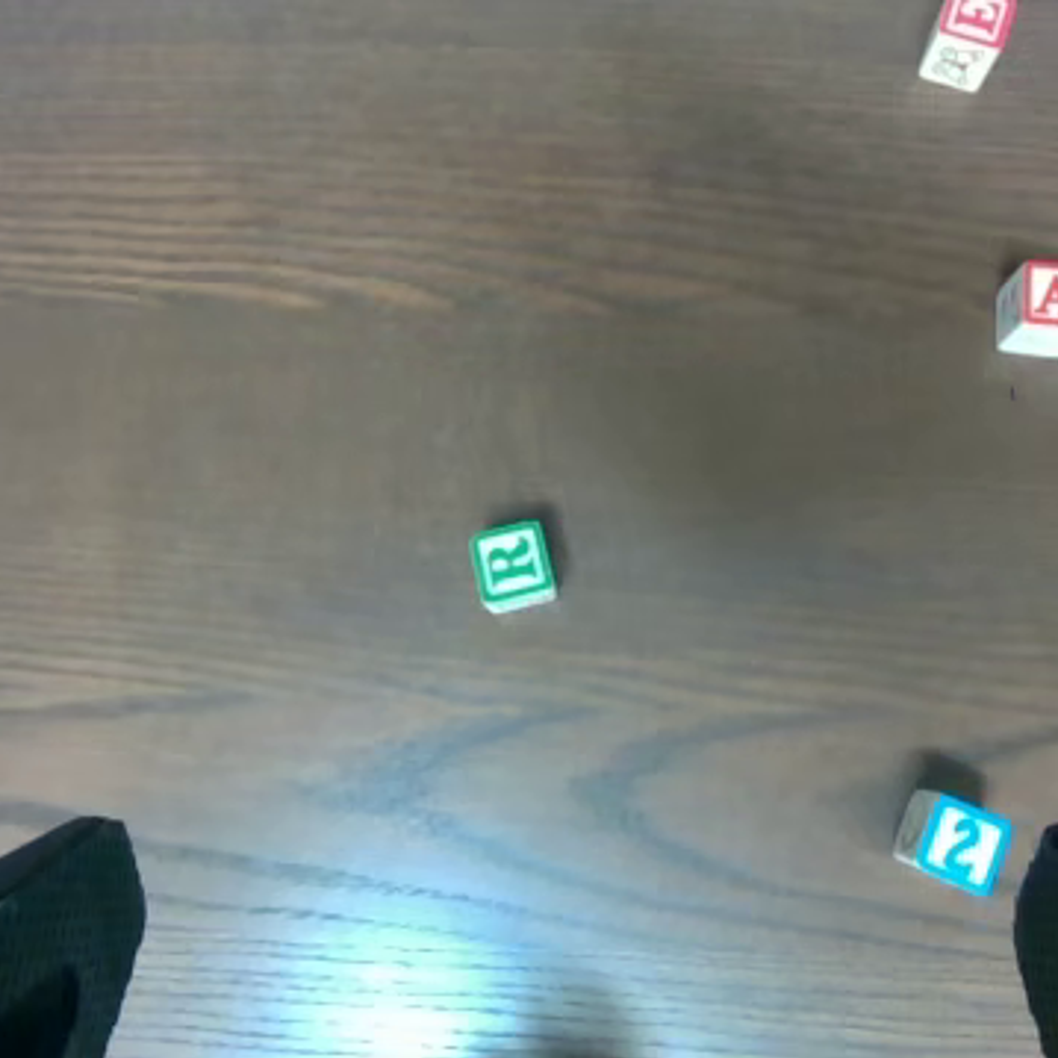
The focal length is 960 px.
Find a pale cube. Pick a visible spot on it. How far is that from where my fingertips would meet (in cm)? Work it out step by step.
Where the fingertips would meet: at (560, 869), depth: about 9.5 cm
Pale cube: at (1044, 299), depth: about 40.5 cm
Ahead = object depth - fingertip depth = 40.5 - 9.5 = 31.0 cm
Right of the fingertips: about 20.3 cm
Down from the fingertips: about -13.2 cm
Distance = sqrt(ahead^2 + right^2 + down^2) = sqrt(31.0^2 + 20.3^2 + (-13.2)^2) = 39.3 cm
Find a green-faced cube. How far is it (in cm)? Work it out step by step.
Position in the image: (514, 570)
Edges: (504, 525), (521, 609)
Size in pixels = sqrt((521 - 504)^2 + (609 - 525)^2) = 86 px
Physical size: about 3.5 cm
Depth = focal length * physical size / size in pixels = 960 * 3.5 / 86 = 39.1 cm
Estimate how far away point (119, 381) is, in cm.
44.4
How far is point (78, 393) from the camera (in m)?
0.44
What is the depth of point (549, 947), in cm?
38.8
